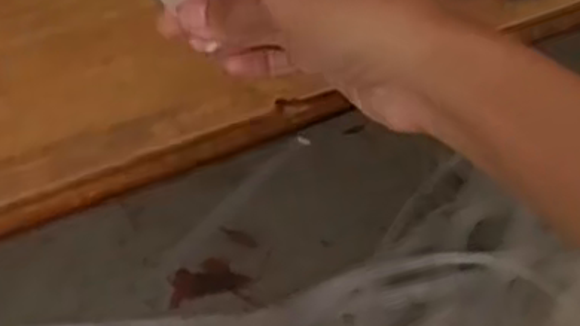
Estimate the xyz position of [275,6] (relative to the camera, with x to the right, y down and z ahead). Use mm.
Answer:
(-4, -53, 309)

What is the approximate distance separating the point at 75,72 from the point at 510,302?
0.871ft

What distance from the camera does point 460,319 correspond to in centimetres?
34.6

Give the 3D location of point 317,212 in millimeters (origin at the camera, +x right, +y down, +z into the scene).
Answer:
(13, 23, 418)

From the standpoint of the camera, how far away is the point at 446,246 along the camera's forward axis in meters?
0.379

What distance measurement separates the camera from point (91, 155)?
44.7 cm

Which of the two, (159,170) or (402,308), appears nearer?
(402,308)

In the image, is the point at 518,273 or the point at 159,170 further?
the point at 159,170

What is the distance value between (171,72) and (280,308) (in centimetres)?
16.2

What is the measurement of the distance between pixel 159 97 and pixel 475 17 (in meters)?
0.183

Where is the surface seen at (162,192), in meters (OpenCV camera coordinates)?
(-0.059, 0.014, 0.438)

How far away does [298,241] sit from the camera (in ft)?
1.330

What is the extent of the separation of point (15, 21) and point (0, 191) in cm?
14.4

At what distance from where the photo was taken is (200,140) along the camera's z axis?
17.93 inches

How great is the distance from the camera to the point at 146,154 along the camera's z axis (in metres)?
0.449

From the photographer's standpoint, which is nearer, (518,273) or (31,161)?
(518,273)

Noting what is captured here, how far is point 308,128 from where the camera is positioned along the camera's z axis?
46.0 cm

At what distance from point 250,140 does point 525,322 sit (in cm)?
17.6

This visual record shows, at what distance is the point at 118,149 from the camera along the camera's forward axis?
450 millimetres

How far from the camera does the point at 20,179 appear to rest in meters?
0.439

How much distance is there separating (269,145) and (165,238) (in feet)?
0.245
